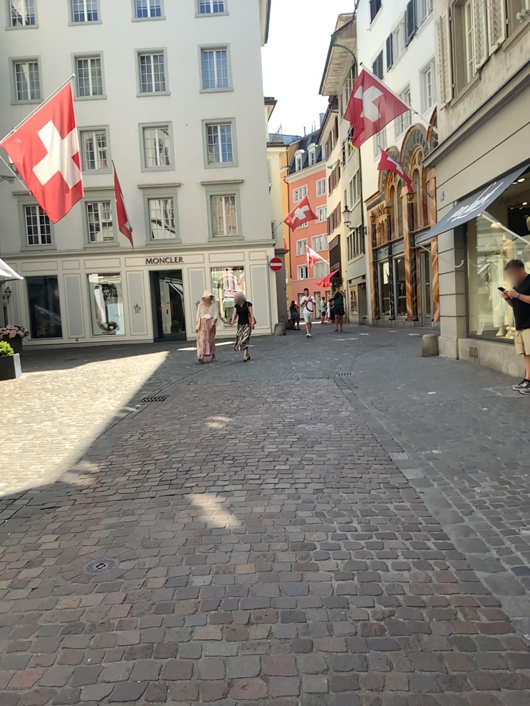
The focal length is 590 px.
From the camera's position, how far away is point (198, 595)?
261 centimetres

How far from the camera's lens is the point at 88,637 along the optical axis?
2352 millimetres

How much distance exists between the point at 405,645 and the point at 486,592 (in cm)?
58

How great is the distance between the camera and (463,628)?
2.32 metres

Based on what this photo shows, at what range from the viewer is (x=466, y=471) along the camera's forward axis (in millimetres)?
4281

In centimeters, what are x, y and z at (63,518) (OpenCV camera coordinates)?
(-128, 106, 373)

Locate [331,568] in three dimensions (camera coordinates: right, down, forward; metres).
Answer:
(0.31, 1.05, 2.83)

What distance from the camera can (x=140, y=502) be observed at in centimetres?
392

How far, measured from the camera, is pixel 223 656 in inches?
85.0

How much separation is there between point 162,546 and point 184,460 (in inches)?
66.7

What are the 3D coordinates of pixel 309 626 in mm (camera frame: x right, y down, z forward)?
(171, 1094, 2342)

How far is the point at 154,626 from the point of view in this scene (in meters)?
2.39

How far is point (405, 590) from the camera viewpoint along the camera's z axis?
262 cm

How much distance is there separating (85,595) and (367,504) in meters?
1.79

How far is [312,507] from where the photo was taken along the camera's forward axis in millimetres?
3676
